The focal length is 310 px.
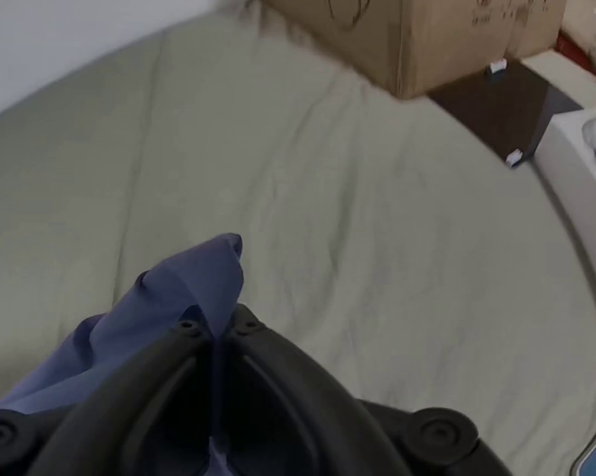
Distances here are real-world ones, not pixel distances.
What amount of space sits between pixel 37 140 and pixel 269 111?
1.486ft

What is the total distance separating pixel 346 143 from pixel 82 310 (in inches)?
13.80

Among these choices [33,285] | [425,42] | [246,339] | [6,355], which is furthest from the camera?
[425,42]

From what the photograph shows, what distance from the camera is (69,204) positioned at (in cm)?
33.7

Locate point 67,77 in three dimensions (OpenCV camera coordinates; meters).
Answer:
(-0.564, -0.393, 0.553)

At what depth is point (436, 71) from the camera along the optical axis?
375mm

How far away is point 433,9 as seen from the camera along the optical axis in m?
0.29

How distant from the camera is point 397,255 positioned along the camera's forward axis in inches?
11.36

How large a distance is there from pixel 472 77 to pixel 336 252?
1.234ft

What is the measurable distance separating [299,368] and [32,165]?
56.5 cm

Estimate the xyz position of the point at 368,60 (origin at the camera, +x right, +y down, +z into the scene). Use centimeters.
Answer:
(11.9, -25.4, 41.3)

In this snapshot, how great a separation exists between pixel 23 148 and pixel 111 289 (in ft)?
1.40

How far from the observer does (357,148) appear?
355 millimetres

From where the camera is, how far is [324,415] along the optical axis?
63mm

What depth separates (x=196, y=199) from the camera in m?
0.33

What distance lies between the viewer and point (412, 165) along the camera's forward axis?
33.9cm

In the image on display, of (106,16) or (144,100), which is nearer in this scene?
(144,100)

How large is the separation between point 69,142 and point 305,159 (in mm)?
401

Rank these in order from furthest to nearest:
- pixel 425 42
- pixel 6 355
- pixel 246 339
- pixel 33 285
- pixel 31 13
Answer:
pixel 31 13, pixel 425 42, pixel 33 285, pixel 6 355, pixel 246 339

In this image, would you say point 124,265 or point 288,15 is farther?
point 288,15

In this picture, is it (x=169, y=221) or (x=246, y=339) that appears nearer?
(x=246, y=339)

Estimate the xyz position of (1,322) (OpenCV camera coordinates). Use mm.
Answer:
(-339, 125, 251)

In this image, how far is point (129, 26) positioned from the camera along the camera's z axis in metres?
0.57
